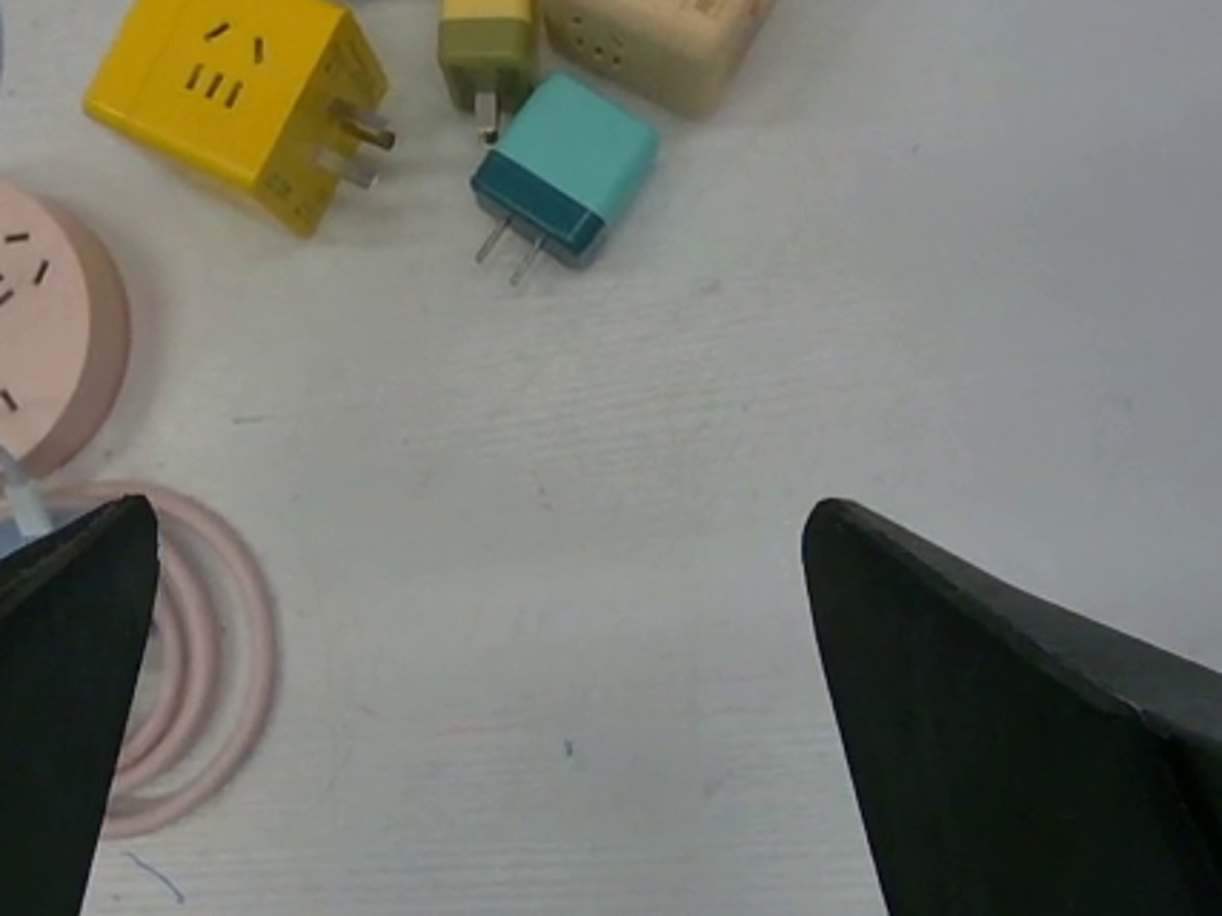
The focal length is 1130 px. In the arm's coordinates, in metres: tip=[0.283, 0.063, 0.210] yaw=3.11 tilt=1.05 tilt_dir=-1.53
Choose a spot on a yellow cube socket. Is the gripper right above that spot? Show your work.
Yellow cube socket: pixel (233, 72)
Going straight down, the gripper lands at: (573, 557)
Error right in the image ≈ -0.087 m
Error up in the image ≈ 0.130 m
Image right, in the arm's axes = (cos(yaw), sin(yaw)) = (cos(3.11), sin(3.11)) = (-1.000, 0.032)
Image up, in the arm's axes = (-sin(yaw), cos(yaw)) = (-0.032, -1.000)
Move = error right × image right + error up × image up = -0.087 × (-1.000, 0.032) + 0.130 × (-0.032, -1.000) = (0.083, -0.133) m
New position = tip + move = (0.283, 0.063) + (0.083, -0.133) = (0.366, -0.070) m
Distance to move = √(0.083² + (-0.133)²) = 0.157 m
Lined up (within 0.02 m)? 0.157 ≥ 0.02, so no
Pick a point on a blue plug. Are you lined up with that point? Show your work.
Blue plug: pixel (565, 173)
Going straight down, the gripper lands at: (573, 557)
Error right in the image ≈ 0.002 m
Error up in the image ≈ 0.110 m
Image right, in the arm's axes = (cos(yaw), sin(yaw)) = (cos(3.11), sin(3.11)) = (-1.000, 0.032)
Image up, in the arm's axes = (-sin(yaw), cos(yaw)) = (-0.032, -1.000)
Move = error right × image right + error up × image up = 0.002 × (-1.000, 0.032) + 0.110 × (-0.032, -1.000) = (-0.006, -0.110) m
New position = tip + move = (0.283, 0.063) + (-0.006, -0.110) = (0.277, -0.047) m
Distance to move = √((-0.006)² + (-0.110)²) = 0.110 m
Lined up (within 0.02 m)? 0.110 ≥ 0.02, so no
